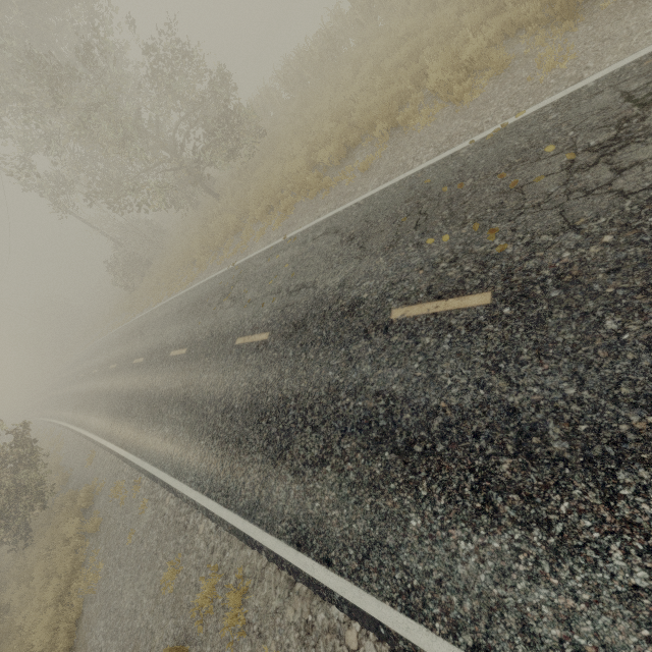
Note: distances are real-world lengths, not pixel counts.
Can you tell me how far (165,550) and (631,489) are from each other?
814cm

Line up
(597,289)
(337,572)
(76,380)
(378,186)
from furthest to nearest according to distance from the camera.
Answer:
1. (76,380)
2. (378,186)
3. (337,572)
4. (597,289)

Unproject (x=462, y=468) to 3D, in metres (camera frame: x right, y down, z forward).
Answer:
(1.45, 1.51, 3.46)

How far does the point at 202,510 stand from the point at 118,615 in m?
3.28

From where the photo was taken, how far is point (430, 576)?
3.25 meters

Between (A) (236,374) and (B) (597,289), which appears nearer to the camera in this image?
(B) (597,289)

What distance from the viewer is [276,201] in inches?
494

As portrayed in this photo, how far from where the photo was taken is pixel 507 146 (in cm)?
527

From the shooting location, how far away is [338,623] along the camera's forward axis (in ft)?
12.5

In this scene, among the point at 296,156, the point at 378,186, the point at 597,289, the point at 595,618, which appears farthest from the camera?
the point at 296,156

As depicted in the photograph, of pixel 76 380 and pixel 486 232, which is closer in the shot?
pixel 486 232

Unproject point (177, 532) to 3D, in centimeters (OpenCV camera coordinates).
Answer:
(-318, 443, 700)

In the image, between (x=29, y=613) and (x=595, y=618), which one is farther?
(x=29, y=613)

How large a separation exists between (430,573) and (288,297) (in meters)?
5.91

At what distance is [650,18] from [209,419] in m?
10.6

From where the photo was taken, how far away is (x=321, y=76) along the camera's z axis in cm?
1658

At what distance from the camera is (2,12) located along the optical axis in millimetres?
12734

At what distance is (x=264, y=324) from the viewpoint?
8.09 metres

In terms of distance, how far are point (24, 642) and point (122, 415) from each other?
6.57m

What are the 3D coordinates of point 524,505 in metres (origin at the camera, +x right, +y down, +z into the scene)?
(1.80, 1.64, 2.96)

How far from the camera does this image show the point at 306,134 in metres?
13.5

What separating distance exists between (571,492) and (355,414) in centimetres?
261

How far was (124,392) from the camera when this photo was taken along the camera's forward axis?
14336 mm
